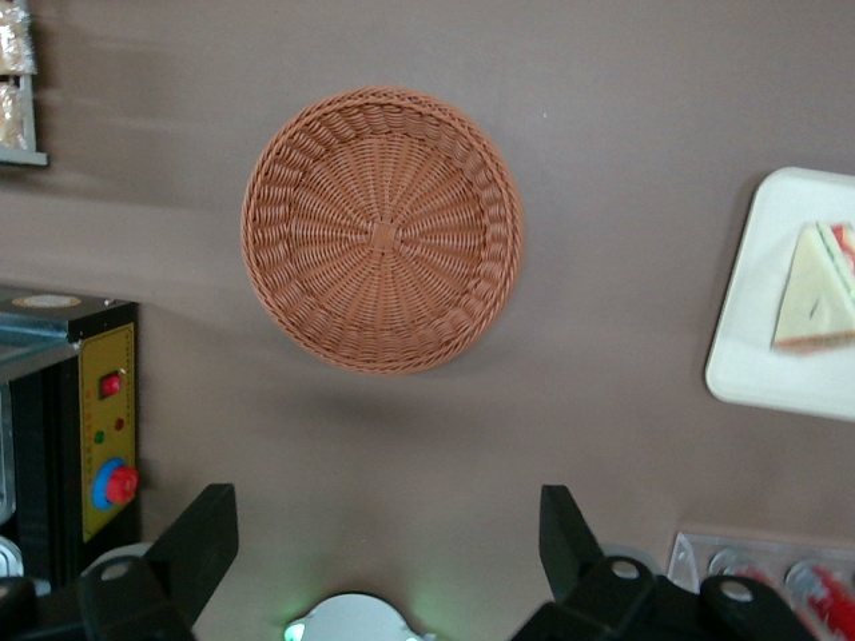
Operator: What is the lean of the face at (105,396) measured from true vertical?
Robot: 1°
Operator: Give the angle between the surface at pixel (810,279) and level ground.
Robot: 34°
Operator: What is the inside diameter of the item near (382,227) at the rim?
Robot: 0.274 m
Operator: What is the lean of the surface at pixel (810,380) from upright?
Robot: 88°
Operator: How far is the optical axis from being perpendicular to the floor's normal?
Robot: 78°
